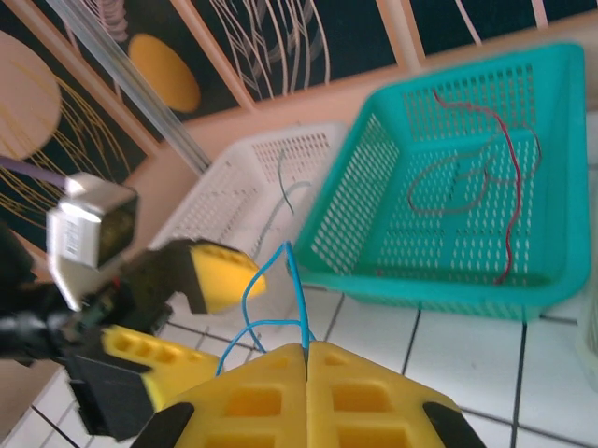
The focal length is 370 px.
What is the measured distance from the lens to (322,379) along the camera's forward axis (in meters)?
0.071

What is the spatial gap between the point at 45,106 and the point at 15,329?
64.3cm

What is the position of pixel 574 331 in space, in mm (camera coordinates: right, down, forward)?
(240, 91, 319)

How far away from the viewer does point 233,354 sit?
1.610 ft

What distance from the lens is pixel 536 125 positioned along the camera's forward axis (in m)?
0.477

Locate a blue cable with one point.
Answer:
[298,291]

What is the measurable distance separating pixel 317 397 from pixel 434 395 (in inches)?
0.82

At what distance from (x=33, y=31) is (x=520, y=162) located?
871 millimetres

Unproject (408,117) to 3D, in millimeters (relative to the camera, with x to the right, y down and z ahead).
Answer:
(166, -167, 556)

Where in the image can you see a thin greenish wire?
(285, 196)

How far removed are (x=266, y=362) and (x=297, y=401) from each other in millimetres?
17

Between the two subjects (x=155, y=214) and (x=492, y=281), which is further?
(x=155, y=214)

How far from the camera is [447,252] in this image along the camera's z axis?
0.432 metres

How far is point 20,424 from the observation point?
0.612m

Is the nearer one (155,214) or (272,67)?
(272,67)

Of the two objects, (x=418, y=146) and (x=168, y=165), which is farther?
(x=168, y=165)

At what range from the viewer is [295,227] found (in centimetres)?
44.3

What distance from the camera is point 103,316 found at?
0.230 m

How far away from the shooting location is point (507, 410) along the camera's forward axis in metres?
0.306
